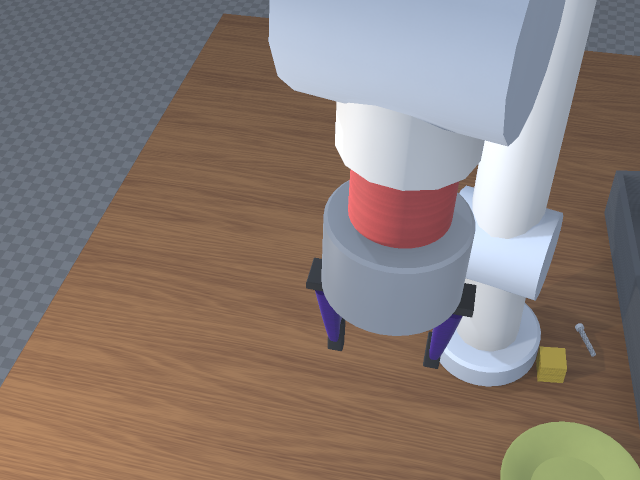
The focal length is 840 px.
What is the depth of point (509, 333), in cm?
90.7
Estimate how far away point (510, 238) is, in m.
0.798
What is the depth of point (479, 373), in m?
0.914
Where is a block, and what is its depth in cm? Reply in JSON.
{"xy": [551, 364], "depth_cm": 91.6}
